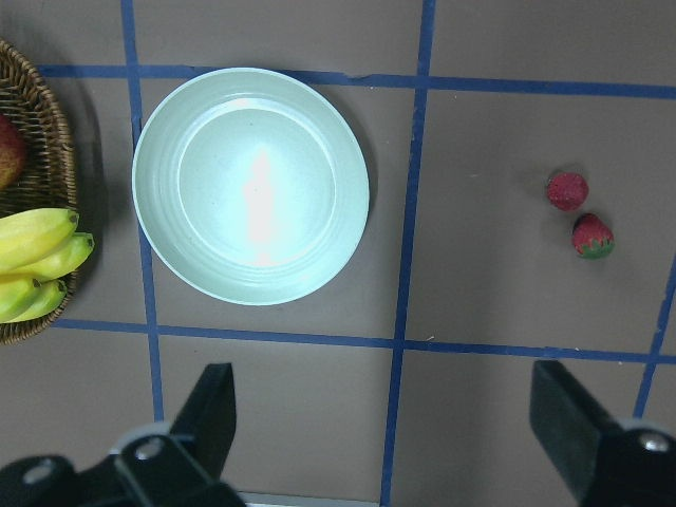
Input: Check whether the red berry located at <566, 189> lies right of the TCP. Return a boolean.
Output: true
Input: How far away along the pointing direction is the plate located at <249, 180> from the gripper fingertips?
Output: 28.2 centimeters
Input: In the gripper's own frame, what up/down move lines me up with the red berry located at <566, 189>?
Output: up by 3.8 centimeters
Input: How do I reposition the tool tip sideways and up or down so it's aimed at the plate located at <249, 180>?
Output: left by 10.2 centimeters and up by 4.4 centimeters
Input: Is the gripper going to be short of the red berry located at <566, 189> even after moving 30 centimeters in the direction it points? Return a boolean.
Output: false
